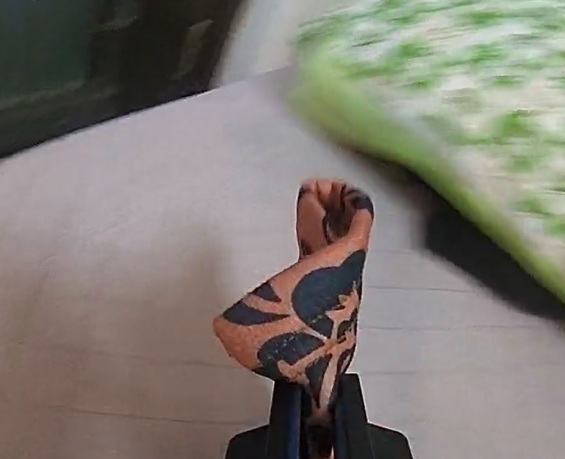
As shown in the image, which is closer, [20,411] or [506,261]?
[20,411]

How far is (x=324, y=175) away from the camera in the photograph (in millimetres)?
438

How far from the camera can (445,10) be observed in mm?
379

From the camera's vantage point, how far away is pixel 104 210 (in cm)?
32.1

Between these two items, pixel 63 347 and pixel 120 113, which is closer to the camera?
pixel 63 347

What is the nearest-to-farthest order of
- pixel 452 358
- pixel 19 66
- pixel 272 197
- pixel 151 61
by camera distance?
pixel 452 358
pixel 272 197
pixel 19 66
pixel 151 61

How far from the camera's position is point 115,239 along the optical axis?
30.9 centimetres

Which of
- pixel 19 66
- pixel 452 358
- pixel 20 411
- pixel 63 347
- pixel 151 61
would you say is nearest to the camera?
pixel 20 411

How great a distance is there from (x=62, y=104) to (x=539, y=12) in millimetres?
694

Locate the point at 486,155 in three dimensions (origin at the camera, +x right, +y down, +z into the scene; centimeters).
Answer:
(15.3, -5.7, 35.0)

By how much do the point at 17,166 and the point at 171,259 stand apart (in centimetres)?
13.6

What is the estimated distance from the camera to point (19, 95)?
0.67 metres

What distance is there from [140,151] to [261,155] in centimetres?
10.6

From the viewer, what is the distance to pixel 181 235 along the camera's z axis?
33.4 centimetres

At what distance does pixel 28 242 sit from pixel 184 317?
11.0cm

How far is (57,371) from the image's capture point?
0.23 meters

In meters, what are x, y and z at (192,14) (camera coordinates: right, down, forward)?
(-0.166, -0.390, 0.830)

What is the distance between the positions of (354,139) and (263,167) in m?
0.09

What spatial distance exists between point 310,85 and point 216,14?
1.778 ft

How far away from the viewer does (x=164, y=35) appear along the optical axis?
2.684 feet

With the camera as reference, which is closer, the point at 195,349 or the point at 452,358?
the point at 195,349

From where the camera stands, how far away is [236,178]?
397 millimetres

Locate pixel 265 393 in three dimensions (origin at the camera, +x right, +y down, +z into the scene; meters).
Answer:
(-0.011, 0.094, 0.275)
